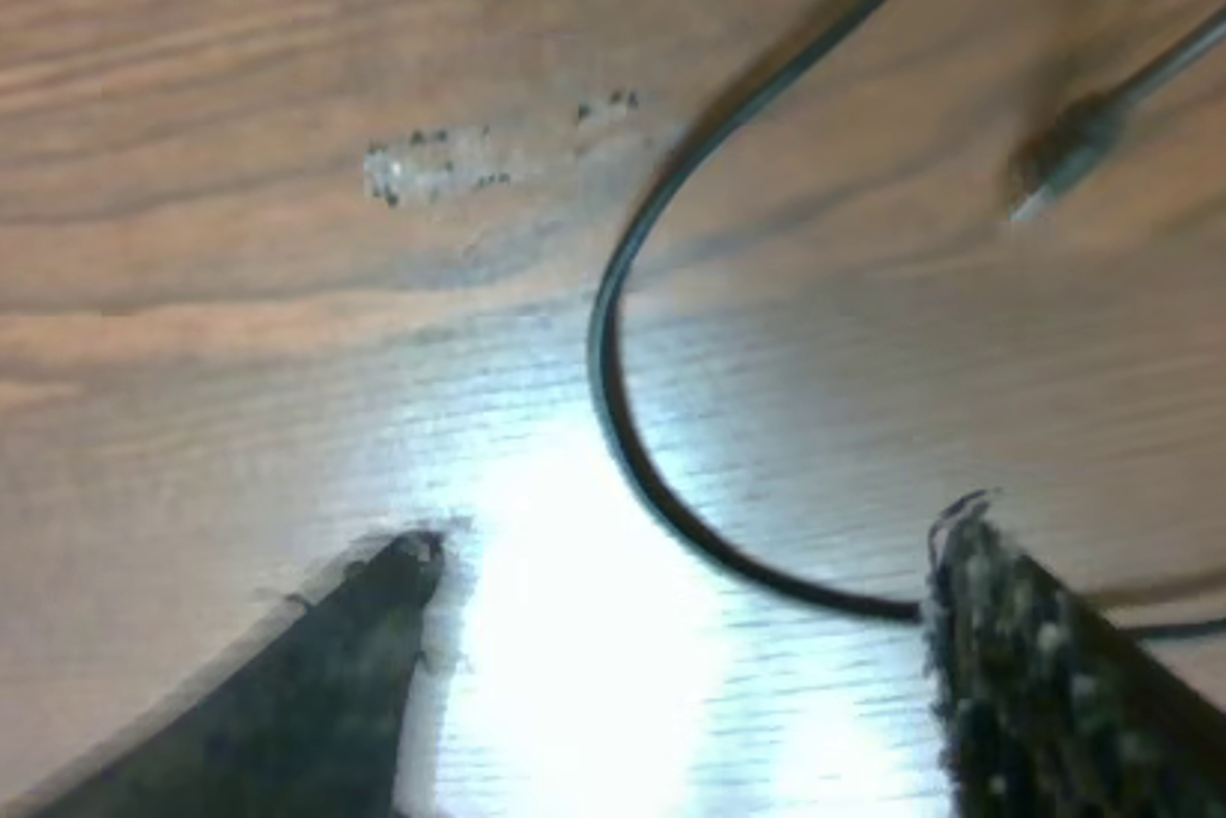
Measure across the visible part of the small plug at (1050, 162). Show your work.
Actual size: about 2.9 cm
Edge pixels: (1014, 193), (1117, 107)
Apparent size = sqrt((1117 - 1014)^2 + (193 - 107)^2) = 134 px
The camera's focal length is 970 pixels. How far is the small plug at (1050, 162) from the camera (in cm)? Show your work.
Distance = focal length * actual size / apparent size = 970 * 2.9 / 134 = 21.0 cm
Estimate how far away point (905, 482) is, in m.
0.244
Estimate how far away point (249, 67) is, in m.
0.238
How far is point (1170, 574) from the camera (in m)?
0.241
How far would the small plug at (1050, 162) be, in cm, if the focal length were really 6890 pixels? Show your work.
Distance = focal length * actual size / apparent size = 6890 * 2.9 / 134 = 149.1 cm
